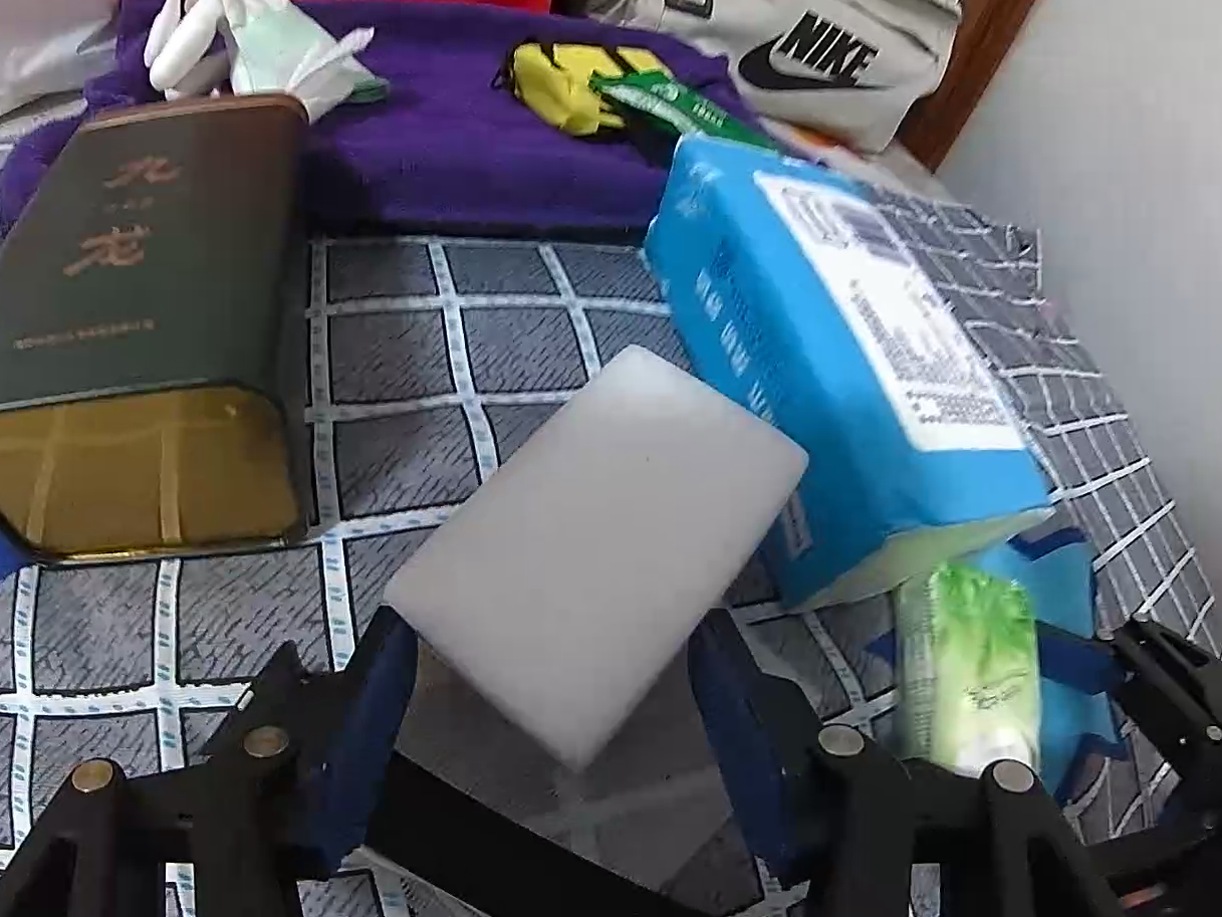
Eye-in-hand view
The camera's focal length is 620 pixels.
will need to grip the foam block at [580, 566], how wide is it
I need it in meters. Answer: 0.048 meters.
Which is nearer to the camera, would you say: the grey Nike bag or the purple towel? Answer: The purple towel.
